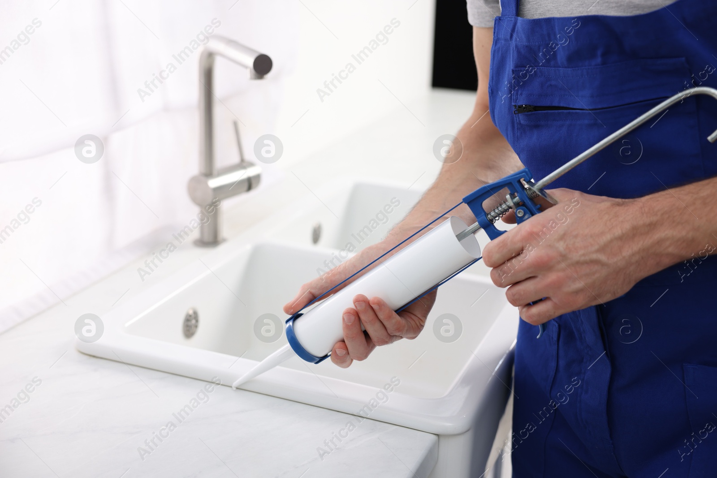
Depth-wise, the chrome faucet or the zipper on pocket near (x=534, y=107): which comes first? Tell me briefly.
Should be the zipper on pocket.
Is the spot at (x=57, y=405) less than 0.59 metres away from where the picture was taken? Reply YES or NO.
NO.
what depth is the white caulk tube at
Tell me briefly.
0.982 metres or so.
Say which is more distant from the camera: the spot at (x=156, y=93) or the spot at (x=702, y=382). Answer in a sentence.
The spot at (x=156, y=93) is more distant.
Work out how far the spot at (x=41, y=289) is from the camera's viewpoint. Tell me briefly.
Estimated at 1.270 metres.
